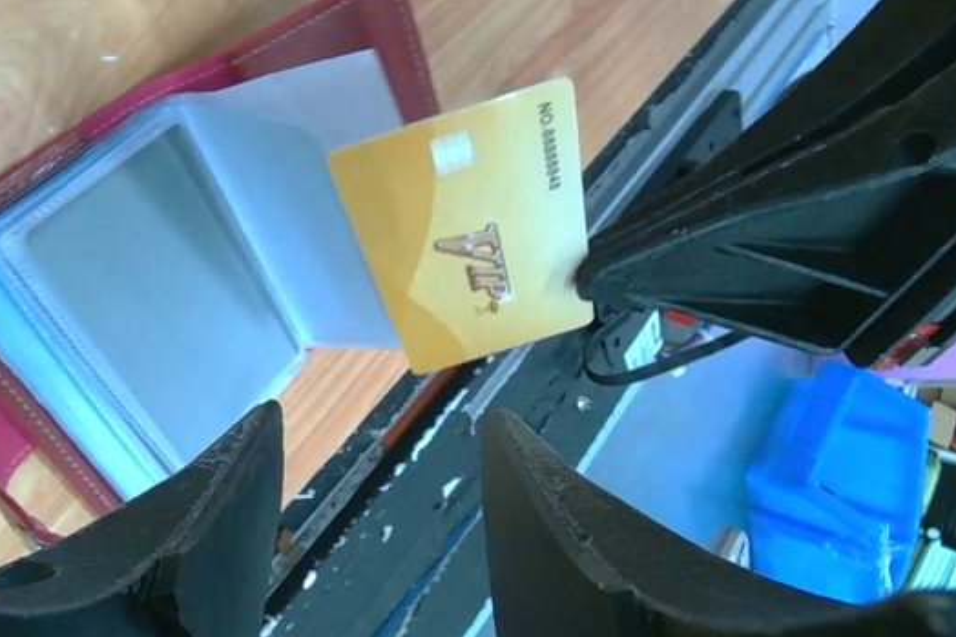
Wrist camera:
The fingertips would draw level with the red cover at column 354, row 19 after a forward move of 127 millimeters.
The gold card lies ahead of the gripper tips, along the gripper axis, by 55 millimeters.
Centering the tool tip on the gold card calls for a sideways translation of 18 millimeters to the right.
